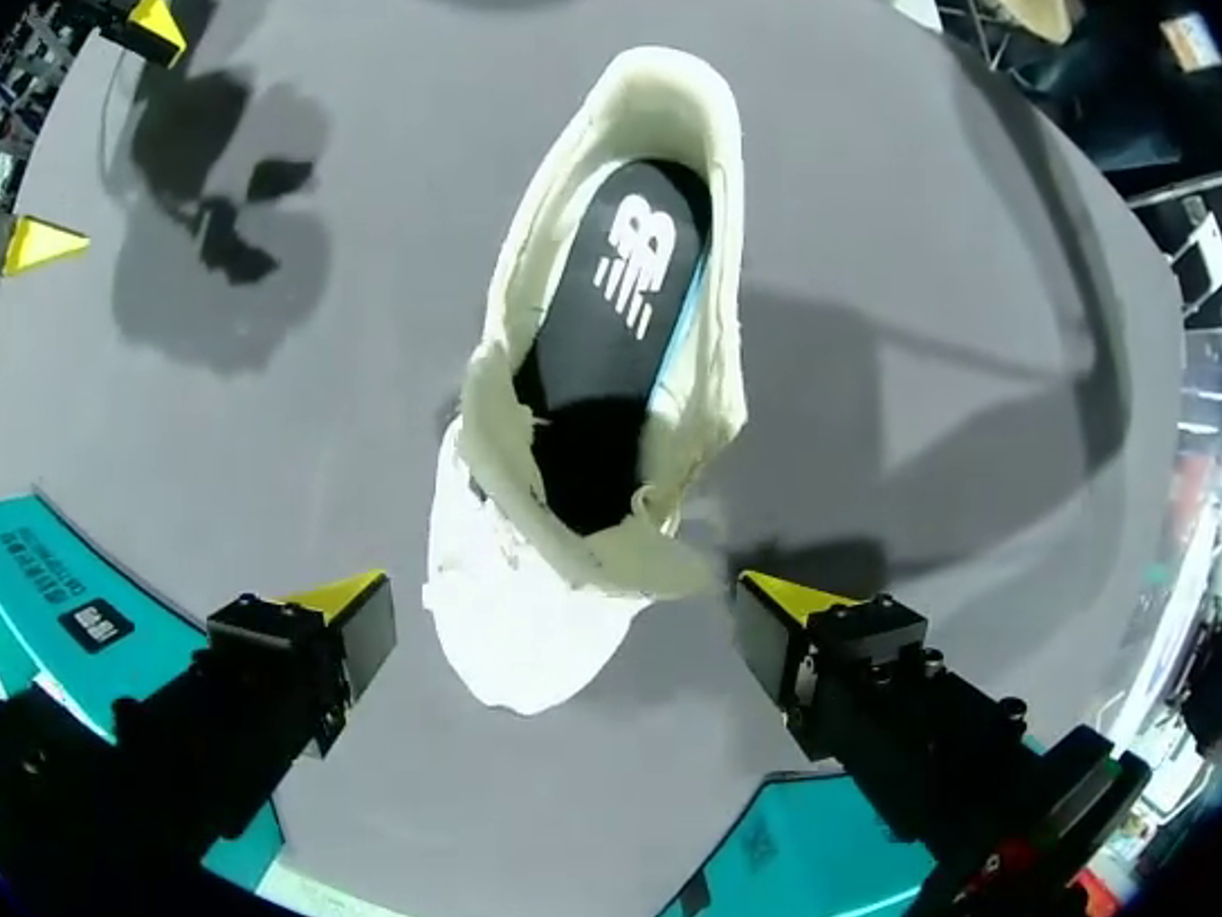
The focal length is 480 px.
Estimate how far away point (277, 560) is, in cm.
24.4
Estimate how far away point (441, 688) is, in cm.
24.8
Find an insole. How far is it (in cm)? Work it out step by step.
Pixel: (589, 371)
Edges: (541, 322), (666, 360)
Size in pixels = sqrt((666 - 541)^2 + (360 - 322)^2) = 131 px
Real size ≈ 5.5 cm
Depth = focal length * real size / size in pixels = 480 * 5.5 / 131 = 20.2 cm
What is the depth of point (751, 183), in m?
0.232
